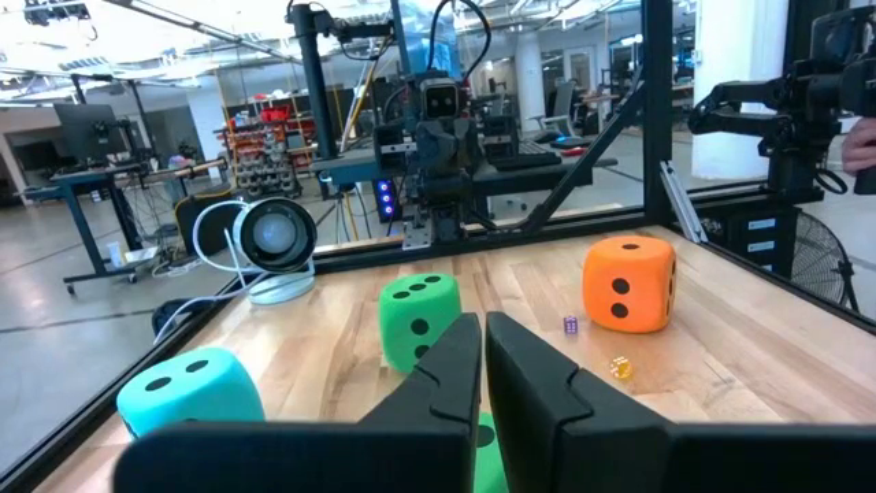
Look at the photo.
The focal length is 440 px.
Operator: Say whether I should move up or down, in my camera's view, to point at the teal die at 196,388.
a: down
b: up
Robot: a
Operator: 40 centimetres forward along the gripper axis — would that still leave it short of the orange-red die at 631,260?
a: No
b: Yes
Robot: a
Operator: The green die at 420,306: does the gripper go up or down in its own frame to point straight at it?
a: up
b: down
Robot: b
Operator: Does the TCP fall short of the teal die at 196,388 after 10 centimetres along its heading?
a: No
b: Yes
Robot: b
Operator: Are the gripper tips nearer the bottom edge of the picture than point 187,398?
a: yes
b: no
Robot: b
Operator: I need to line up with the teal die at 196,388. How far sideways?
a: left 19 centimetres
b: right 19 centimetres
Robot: a
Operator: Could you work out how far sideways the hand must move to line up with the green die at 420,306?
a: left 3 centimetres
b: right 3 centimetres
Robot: a
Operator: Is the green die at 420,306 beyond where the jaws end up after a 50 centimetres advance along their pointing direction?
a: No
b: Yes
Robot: a
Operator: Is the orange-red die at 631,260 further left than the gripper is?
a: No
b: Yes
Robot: a
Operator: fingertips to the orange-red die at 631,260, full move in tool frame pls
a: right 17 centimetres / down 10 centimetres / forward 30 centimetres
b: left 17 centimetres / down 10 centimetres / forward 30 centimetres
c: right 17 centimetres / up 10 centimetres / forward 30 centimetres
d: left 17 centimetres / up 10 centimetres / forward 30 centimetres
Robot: a
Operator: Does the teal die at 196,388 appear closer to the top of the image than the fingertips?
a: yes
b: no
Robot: b
